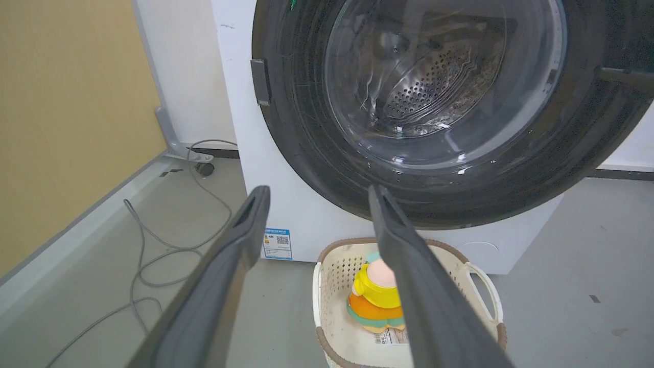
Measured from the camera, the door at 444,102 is four hundred thirty-five millimetres away.
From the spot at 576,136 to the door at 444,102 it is one hundred ninety-three millimetres.
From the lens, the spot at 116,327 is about five hundred thirty-five millimetres away.
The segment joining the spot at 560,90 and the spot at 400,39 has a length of two hundred forty-one millimetres.
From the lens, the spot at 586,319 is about five hundred thirty-three millimetres away.
